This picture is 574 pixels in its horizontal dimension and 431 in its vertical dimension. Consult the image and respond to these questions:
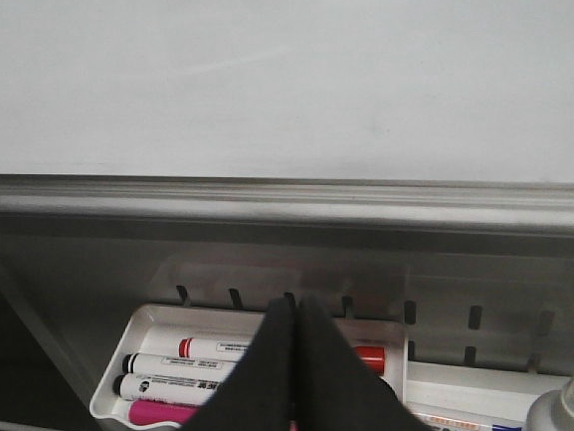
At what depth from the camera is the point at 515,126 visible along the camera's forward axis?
206 millimetres

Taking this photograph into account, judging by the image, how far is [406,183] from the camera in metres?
0.22

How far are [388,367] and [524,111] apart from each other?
182mm

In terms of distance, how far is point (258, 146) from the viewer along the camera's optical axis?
0.23 meters

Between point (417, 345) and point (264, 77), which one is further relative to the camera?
point (417, 345)

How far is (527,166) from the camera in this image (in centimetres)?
20.6

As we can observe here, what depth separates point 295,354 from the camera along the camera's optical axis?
0.307ft

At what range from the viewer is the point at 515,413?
31.6 cm

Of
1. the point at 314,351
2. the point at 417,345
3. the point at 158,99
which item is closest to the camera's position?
the point at 314,351

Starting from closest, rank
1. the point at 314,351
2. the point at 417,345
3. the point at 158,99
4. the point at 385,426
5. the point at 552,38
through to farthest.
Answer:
1. the point at 385,426
2. the point at 314,351
3. the point at 552,38
4. the point at 158,99
5. the point at 417,345

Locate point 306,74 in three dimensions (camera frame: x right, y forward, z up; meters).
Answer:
(0.009, 0.223, 0.065)

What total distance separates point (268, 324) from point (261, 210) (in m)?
0.14

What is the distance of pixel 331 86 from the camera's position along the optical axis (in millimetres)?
221

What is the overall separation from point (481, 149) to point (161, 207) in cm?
15.2

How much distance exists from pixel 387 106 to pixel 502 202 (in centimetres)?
6.7

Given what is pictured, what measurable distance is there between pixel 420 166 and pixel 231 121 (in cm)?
9.1

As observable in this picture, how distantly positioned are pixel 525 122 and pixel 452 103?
0.03 m

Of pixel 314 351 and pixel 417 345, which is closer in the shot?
pixel 314 351

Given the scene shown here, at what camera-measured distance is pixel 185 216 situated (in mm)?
247

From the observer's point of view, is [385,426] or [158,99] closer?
[385,426]

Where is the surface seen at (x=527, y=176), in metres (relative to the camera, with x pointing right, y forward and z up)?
(0.103, 0.206, 0.017)

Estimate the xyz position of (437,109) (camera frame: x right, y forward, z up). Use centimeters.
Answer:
(6.6, 21.1, 4.6)

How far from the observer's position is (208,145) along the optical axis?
0.776 ft
